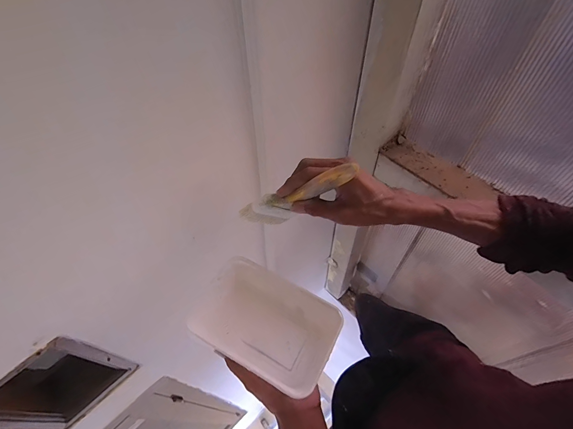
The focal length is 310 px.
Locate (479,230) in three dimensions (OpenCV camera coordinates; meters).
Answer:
(0.225, 0.019, 0.358)

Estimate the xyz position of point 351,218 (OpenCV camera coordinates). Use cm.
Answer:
(7.5, 0.5, 35.5)

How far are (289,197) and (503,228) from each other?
24.4 centimetres

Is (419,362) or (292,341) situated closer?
(292,341)

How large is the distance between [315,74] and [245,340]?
0.475 metres

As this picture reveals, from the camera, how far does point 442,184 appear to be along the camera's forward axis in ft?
1.888

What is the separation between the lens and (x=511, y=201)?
35.4 centimetres

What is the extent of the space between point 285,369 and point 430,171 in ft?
1.468

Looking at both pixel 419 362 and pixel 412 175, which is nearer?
pixel 419 362

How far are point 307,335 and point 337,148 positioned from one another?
425mm

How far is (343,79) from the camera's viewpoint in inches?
22.66

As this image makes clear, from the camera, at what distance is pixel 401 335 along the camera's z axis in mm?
798

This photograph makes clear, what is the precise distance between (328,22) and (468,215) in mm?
377

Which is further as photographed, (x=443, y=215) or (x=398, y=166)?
(x=398, y=166)

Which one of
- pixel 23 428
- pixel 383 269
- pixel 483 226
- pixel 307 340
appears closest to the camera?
pixel 483 226

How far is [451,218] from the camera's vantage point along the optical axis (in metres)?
0.354

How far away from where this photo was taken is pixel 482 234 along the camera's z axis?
0.361 meters

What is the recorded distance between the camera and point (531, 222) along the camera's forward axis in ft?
1.088

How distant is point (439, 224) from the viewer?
1.206 ft

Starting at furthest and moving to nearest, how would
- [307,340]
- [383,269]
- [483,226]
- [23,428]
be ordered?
[383,269] → [23,428] → [307,340] → [483,226]

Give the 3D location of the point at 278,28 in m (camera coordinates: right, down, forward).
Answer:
(-0.014, -0.312, 0.515)

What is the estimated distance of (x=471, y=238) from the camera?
1.230ft

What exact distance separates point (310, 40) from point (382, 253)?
73.1 cm
